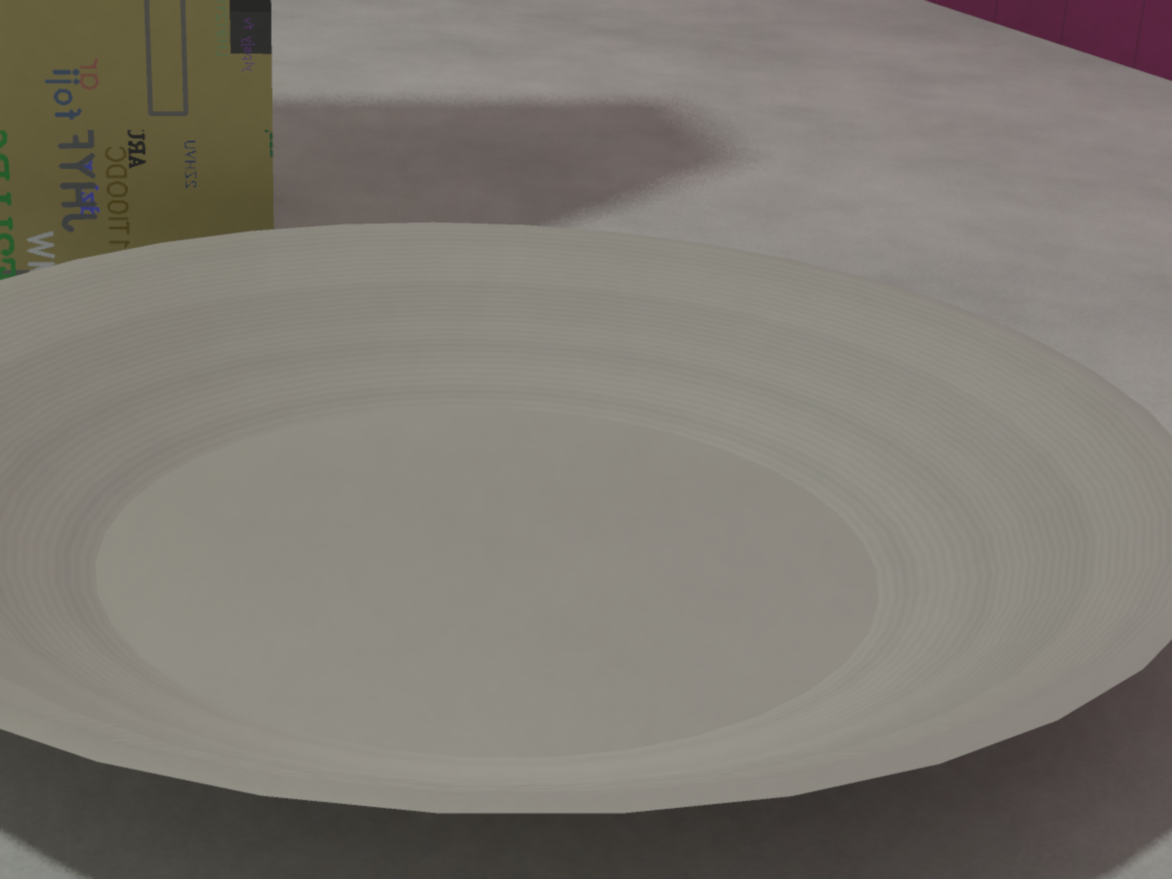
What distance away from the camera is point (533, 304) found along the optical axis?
1.104 feet

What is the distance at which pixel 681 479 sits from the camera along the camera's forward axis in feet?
0.974

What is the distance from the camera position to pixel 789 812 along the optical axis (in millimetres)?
221

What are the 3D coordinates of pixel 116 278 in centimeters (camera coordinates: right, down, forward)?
(-7.7, -2.6, 31.7)

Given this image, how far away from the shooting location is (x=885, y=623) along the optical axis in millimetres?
254

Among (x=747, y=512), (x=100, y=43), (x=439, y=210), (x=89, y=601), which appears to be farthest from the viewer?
(x=439, y=210)

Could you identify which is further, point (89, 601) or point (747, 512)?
point (747, 512)

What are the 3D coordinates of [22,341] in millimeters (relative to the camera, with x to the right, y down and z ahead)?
(-86, -15, 297)

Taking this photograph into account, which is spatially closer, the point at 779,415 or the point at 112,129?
the point at 779,415

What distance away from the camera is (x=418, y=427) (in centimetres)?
31.1

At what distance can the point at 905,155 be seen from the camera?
1.679 ft

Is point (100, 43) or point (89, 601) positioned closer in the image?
point (89, 601)

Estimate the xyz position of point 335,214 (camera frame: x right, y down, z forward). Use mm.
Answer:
(-56, -51, 434)

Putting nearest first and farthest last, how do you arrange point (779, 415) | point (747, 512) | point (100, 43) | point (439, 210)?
point (747, 512), point (779, 415), point (100, 43), point (439, 210)

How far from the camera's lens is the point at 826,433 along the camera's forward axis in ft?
1.002

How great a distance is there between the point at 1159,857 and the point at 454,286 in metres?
0.167

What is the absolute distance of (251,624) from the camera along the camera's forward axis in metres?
0.247

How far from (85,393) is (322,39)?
341 millimetres

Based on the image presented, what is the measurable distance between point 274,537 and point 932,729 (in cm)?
10.7

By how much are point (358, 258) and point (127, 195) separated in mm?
46

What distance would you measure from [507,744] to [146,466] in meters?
0.091

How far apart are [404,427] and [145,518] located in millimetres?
51

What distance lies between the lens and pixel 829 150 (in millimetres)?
512
